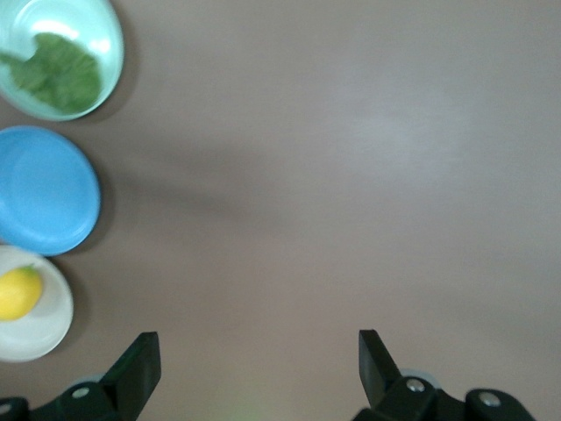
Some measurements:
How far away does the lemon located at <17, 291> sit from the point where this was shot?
519 millimeters
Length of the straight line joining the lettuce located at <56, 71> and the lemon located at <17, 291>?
336 millimeters
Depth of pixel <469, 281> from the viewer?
545 millimeters
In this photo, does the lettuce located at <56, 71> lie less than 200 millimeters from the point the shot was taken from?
no
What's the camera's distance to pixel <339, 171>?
514 millimeters
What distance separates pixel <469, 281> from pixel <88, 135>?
640 millimeters
